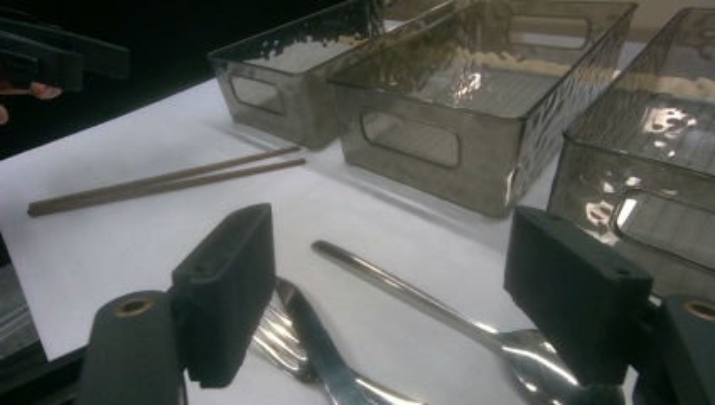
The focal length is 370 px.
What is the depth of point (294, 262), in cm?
24.6
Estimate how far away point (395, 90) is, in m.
0.360
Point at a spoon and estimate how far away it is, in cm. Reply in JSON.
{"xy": [540, 368], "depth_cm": 17.2}
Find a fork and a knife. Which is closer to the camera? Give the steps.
Fork: pixel (277, 341), depth ≈ 20.1 cm
Knife: pixel (336, 375), depth ≈ 17.2 cm
Compare the depths: 17.2 < 20.1
Answer: knife
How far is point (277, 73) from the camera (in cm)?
31.8
